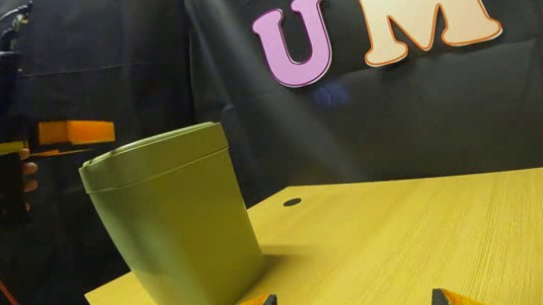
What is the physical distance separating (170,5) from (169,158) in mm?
1135

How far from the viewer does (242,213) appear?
46.7cm

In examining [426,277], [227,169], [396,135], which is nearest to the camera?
[426,277]

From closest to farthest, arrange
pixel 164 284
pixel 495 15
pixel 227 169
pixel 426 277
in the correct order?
pixel 426 277 → pixel 164 284 → pixel 227 169 → pixel 495 15

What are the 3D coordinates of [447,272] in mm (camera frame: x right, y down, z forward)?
(201, 159, 313)

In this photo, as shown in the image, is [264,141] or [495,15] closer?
[495,15]

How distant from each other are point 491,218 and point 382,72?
0.503 m

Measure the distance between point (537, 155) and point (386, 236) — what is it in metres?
0.436

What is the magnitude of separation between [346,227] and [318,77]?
521 millimetres

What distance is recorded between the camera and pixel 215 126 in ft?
1.462

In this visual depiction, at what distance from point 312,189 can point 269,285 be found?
53.0 centimetres

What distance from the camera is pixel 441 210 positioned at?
1.613ft

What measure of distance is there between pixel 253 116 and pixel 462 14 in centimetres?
74.5

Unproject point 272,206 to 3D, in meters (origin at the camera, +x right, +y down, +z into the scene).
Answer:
(0.002, 0.163, 0.862)

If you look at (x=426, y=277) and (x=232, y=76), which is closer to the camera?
(x=426, y=277)

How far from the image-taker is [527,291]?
216mm

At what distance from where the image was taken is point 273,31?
3.180 ft

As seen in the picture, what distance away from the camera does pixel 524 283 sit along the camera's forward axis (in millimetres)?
230

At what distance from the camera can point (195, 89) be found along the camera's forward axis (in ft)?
3.947

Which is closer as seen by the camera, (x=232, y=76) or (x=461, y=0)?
(x=461, y=0)

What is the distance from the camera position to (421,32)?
66.4cm

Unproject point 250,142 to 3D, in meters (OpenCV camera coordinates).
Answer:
(-0.076, -0.042, 1.154)

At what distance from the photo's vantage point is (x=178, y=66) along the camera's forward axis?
1.200 meters
